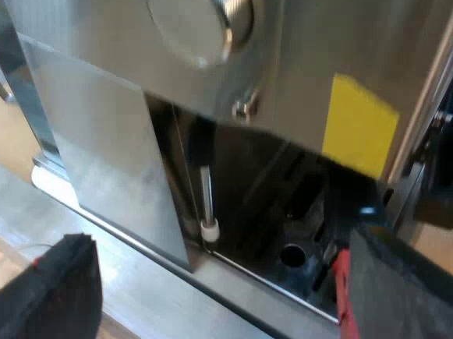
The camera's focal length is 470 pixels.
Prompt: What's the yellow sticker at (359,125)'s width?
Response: 0.025 m

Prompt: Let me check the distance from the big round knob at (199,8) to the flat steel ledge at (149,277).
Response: 0.235 m

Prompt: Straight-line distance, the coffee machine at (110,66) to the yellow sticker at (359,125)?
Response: 0.127 m

